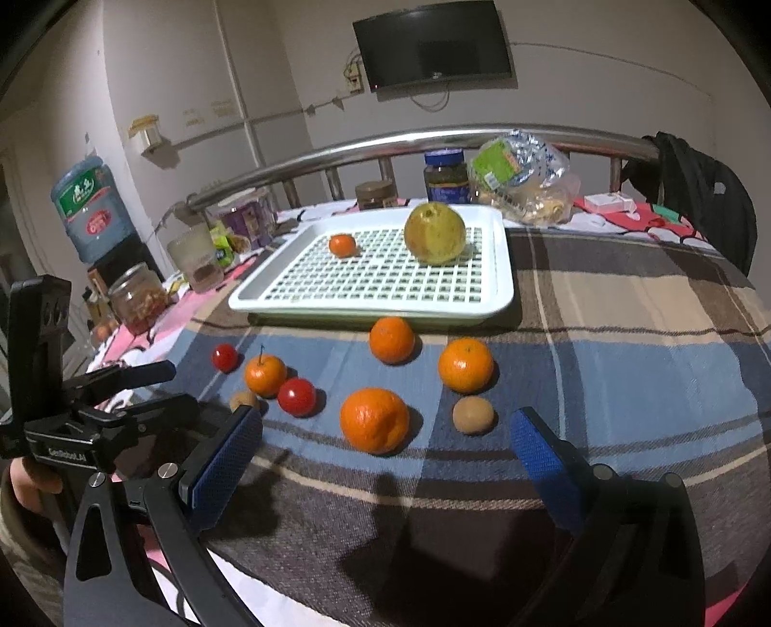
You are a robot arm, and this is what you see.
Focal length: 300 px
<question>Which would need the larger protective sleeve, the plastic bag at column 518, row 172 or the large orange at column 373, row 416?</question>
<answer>The plastic bag.</answer>
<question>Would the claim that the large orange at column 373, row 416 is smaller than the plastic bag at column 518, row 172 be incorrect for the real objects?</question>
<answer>No.</answer>
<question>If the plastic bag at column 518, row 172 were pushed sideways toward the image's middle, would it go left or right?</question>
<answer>Left.</answer>
